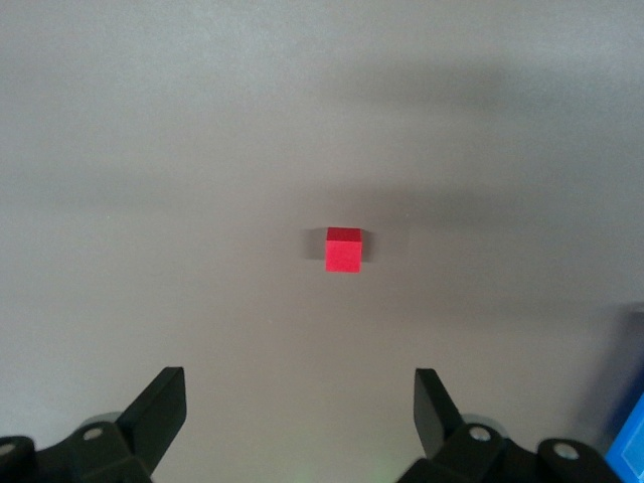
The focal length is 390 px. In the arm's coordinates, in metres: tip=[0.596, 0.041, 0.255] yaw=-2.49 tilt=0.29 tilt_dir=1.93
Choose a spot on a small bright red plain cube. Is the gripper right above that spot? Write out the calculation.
Small bright red plain cube: at (343, 242)
Where the gripper would land: (335, 218)
Offset right in the picture ≈ 0.009 m
Offset up in the picture ≈ -0.014 m
Picture right, in the arm's axes = (cos(yaw), sin(yaw)) = (cos(-2.49), sin(-2.49)) = (-0.795, -0.606)
Picture up, in the arm's axes = (-sin(yaw), cos(yaw)) = (0.606, -0.795)
Move = offset right × picture right + offset up × picture up = 0.009 × (-0.795, -0.606) + (-0.014) × (0.606, -0.795) = (-0.016, 0.006) m
Target = tip + move = (0.596, 0.041) + (-0.016, 0.006) = (0.580, 0.047) m
Distance to move = √((-0.016)² + 0.006²) = 0.017 m
Lined up (within 0.02 m)? 0.017 < 0.02, so yes
